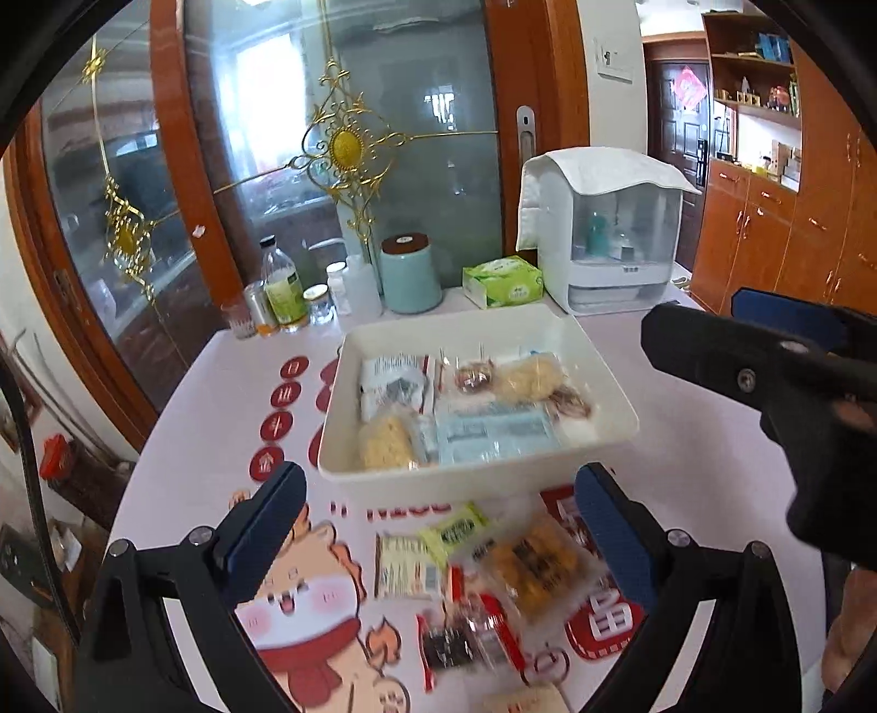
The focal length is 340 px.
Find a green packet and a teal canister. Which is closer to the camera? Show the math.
Green packet: pixel (460, 526), depth ≈ 30.2 cm
Teal canister: pixel (408, 273), depth ≈ 58.7 cm
Depths: 30.2 < 58.7
Answer: green packet
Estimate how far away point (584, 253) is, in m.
0.498
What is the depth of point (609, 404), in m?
0.344
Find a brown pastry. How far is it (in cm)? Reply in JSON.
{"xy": [473, 376], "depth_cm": 45.1}
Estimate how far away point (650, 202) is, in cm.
44.2
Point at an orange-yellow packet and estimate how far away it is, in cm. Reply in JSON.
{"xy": [531, 565], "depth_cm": 24.3}
